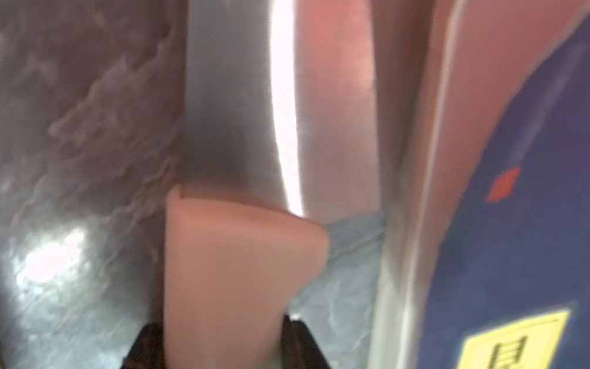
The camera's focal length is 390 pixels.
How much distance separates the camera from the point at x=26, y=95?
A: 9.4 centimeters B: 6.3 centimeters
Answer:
B
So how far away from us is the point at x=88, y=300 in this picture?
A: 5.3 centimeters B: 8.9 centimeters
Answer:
B
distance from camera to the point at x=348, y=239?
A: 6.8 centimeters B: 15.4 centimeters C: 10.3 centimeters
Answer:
C
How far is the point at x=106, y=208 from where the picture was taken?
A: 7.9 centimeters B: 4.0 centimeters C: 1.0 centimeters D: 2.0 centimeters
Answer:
A
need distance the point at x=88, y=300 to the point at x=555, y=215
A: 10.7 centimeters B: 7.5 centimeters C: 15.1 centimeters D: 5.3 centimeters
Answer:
A
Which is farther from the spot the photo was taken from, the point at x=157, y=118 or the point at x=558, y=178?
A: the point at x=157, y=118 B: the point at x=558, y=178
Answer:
B
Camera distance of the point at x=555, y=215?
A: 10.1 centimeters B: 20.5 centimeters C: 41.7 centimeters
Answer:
A
